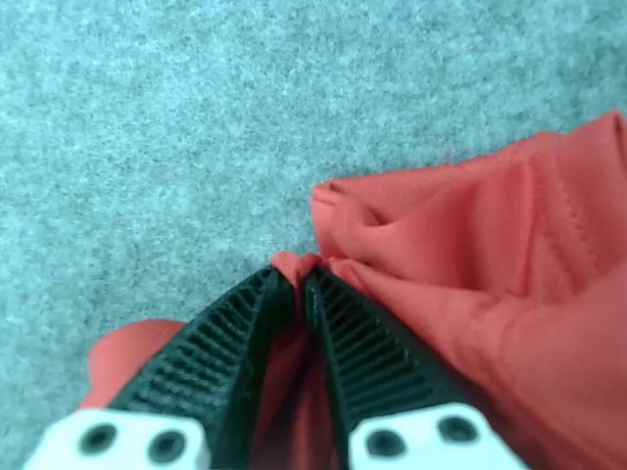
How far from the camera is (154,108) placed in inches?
5.45

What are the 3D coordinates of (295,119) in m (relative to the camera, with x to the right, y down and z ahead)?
(-0.004, -0.032, 0.130)

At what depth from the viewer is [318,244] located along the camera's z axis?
13.2 centimetres

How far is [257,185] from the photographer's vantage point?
5.24 inches

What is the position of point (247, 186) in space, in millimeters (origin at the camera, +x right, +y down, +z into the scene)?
(-18, -13, 134)

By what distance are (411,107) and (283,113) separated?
1.45 inches

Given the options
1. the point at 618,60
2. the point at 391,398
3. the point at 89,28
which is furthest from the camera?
the point at 89,28

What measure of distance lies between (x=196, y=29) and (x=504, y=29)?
0.088 metres

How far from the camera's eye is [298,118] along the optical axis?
0.427ft

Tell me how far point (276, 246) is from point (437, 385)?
0.064m

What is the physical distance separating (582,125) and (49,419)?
182 millimetres

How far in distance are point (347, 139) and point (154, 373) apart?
0.258ft

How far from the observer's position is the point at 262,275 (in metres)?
0.127

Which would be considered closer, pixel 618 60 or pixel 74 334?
pixel 618 60

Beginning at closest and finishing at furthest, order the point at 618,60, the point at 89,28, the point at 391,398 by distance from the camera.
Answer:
the point at 391,398 → the point at 618,60 → the point at 89,28

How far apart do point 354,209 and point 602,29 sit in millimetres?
78

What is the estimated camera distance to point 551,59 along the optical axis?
116 mm

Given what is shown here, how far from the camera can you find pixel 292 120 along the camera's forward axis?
130 mm

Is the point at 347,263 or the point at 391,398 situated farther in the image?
the point at 347,263

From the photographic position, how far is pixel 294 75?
5.12 inches

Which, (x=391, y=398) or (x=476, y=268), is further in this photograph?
(x=476, y=268)

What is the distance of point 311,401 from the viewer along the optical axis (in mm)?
131

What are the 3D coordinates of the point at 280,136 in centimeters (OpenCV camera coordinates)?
(-0.8, -2.7, 13.1)
